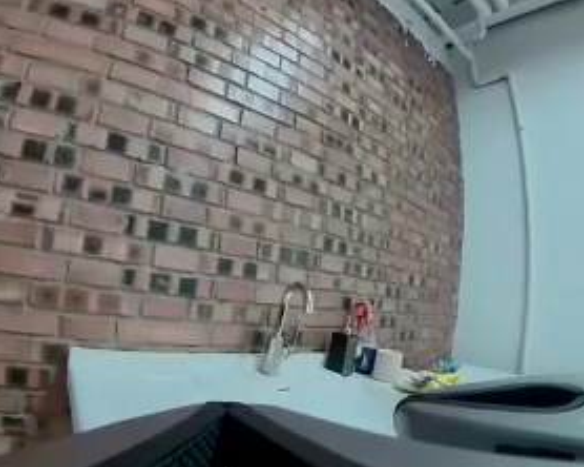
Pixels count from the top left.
Prompt: Tell me how far into the scene the point at column 211, row 259 sits, measured from the camera. Report lengths in mm. No need to be exact.
Response: About 775 millimeters

Prompt: What's the camera-distance offset of the point at column 410, row 190 beyond the point at column 332, row 28 in mm? No need to be exact.
Response: About 254 millimeters

Prompt: Which is at less depth: the point at column 486, row 53 or the point at column 43, row 327?
Response: The point at column 43, row 327

